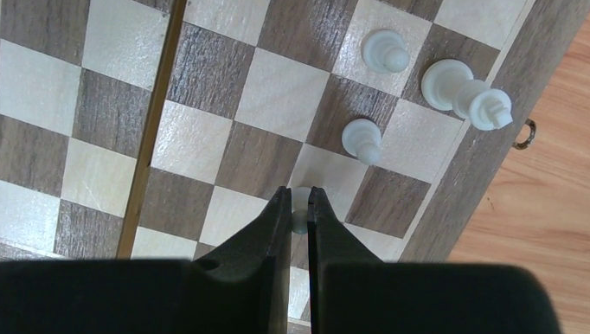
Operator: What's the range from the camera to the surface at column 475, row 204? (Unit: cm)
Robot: 16.6 cm
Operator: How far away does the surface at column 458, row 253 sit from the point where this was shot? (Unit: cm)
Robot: 20.6 cm
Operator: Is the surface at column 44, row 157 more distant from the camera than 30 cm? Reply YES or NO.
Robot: NO
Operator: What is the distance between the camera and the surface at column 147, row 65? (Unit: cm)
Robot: 14.3 cm
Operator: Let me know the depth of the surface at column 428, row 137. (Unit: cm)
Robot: 15.2 cm
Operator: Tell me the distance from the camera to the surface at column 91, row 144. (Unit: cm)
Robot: 15.8 cm
